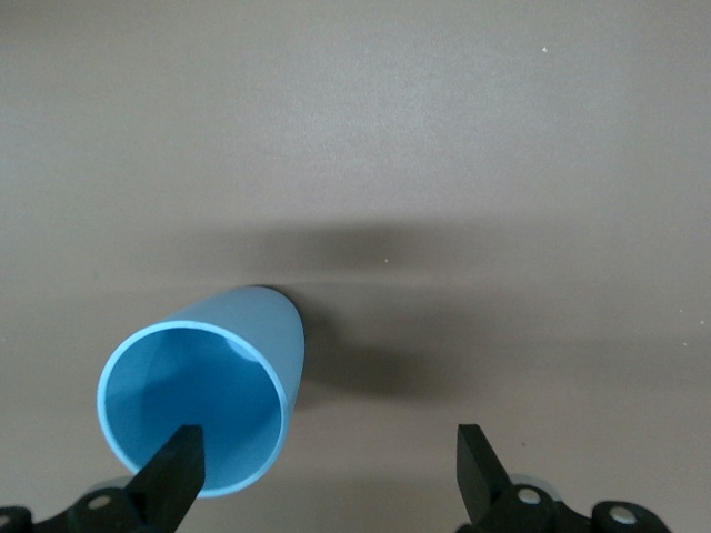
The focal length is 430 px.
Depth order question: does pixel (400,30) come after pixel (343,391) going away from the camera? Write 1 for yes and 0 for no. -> 0
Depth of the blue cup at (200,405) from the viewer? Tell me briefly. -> Maybe 9.5in.
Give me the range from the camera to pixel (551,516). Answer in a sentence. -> The camera is 3.8in from pixel (551,516).
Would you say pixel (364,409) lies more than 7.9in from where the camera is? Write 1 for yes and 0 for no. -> 1
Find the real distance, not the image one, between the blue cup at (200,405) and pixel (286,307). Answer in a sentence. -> They're about 2.9in apart.
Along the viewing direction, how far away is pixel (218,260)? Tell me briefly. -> Depth: 10.7in.
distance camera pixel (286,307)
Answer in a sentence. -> The depth is 10.3in.
